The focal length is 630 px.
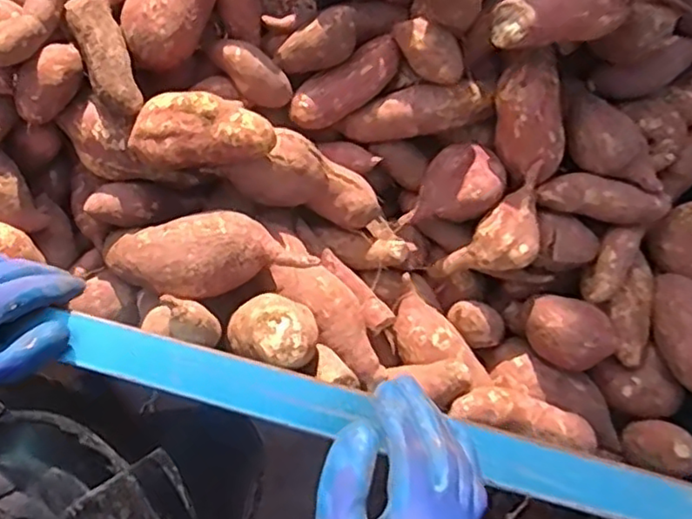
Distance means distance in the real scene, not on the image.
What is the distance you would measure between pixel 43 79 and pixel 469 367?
0.52 metres

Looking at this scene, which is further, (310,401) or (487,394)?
(487,394)

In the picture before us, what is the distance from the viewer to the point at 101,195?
0.61m

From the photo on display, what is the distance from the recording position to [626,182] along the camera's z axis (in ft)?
2.37

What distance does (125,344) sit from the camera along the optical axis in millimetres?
469

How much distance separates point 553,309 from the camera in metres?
0.71

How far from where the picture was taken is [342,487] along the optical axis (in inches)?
15.42

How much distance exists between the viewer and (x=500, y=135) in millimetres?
699

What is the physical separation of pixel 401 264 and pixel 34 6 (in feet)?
1.53

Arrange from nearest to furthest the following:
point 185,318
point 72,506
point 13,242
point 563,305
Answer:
point 72,506, point 185,318, point 13,242, point 563,305

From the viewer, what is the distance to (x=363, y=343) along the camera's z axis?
2.063 feet

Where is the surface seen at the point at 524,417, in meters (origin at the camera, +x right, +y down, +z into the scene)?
(0.170, 0.154, 0.692)

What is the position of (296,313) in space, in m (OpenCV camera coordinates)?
(-0.044, 0.044, 0.528)

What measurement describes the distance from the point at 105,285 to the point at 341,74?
1.117 feet

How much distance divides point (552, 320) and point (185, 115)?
43.0 cm

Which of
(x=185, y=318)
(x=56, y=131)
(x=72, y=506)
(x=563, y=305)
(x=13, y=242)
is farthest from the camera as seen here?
(x=563, y=305)

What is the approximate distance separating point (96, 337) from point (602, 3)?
537mm

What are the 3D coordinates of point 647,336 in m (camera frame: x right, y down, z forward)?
(0.306, 0.076, 0.742)

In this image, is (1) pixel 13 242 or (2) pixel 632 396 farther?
(2) pixel 632 396

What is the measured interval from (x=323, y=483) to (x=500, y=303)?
1.447 feet

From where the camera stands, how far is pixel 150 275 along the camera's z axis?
556mm

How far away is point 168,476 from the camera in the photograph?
57.2 cm

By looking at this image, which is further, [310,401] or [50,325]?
[310,401]
